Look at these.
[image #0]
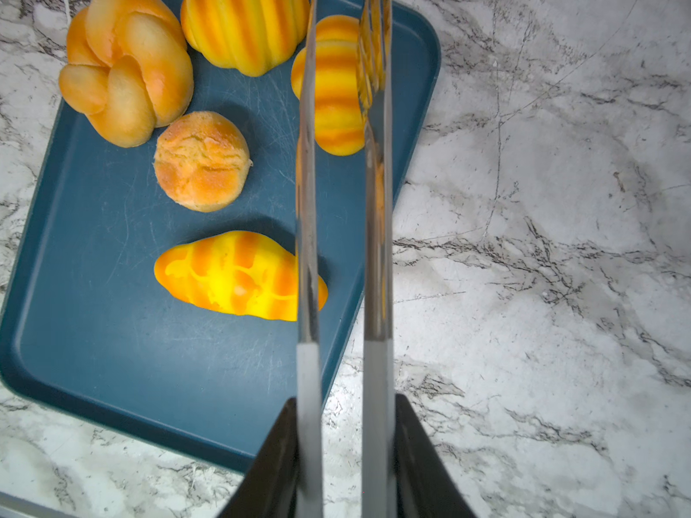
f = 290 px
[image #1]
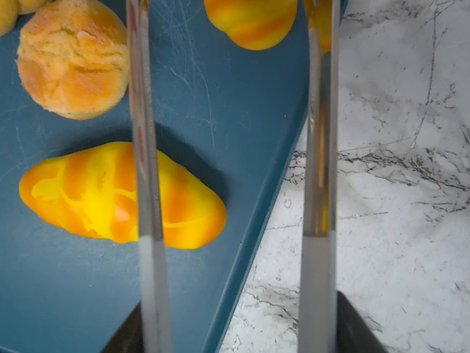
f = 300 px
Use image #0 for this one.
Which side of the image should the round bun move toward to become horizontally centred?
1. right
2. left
1. right
